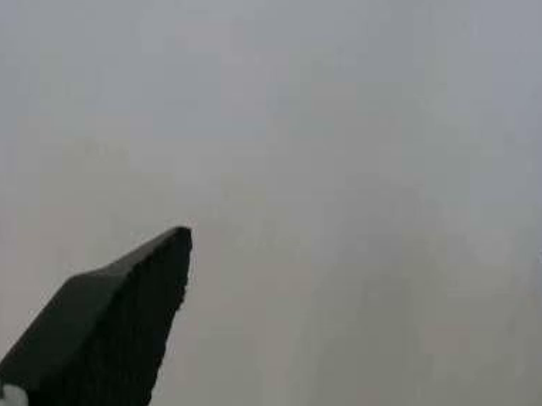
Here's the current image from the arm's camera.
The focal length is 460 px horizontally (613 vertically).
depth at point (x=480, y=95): 45 cm
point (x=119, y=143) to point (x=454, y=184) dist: 38 cm
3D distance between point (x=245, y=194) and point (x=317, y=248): 9 cm
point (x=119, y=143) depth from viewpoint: 56 cm
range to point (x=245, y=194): 52 cm
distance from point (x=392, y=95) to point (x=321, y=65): 8 cm
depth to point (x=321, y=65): 49 cm
